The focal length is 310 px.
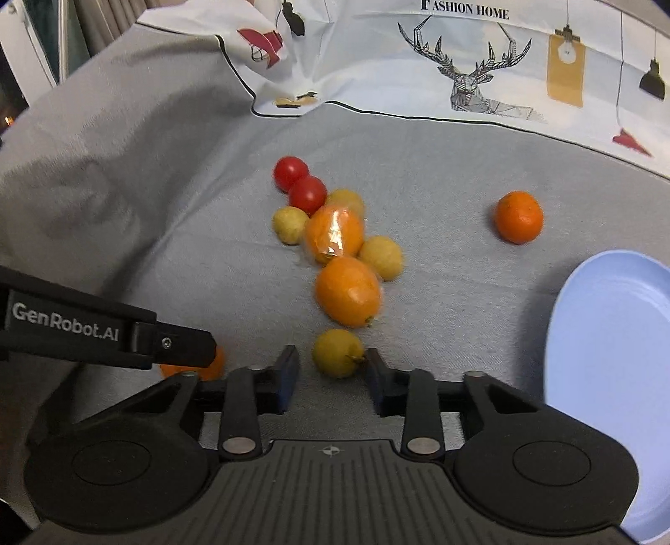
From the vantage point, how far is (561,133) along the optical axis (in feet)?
0.901

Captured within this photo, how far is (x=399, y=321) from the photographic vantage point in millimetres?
187

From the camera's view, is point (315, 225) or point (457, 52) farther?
point (457, 52)

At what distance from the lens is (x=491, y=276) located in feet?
0.643

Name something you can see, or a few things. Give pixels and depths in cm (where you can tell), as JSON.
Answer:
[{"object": "small yellow-green fruit", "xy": [337, 352], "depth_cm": 15.9}, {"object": "pale-blue plastic plate", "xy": [606, 377]}]

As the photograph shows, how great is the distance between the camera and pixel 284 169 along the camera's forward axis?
24.8cm

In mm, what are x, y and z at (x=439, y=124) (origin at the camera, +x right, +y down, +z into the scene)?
(118, -174, 302)

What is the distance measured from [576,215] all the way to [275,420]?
288 mm

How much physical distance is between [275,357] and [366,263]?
8.0 cm

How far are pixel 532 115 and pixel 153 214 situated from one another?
0.453 meters

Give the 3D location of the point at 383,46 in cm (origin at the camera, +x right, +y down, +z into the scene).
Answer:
(7.5, -34.8, 36.4)

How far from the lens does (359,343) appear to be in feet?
0.539

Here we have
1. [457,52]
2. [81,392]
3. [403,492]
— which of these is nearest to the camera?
[403,492]

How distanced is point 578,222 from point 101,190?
1.294 ft

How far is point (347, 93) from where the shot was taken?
0.341 metres

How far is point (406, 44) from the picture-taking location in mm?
353

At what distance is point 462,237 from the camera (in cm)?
21.7

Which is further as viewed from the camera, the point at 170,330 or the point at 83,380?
the point at 83,380
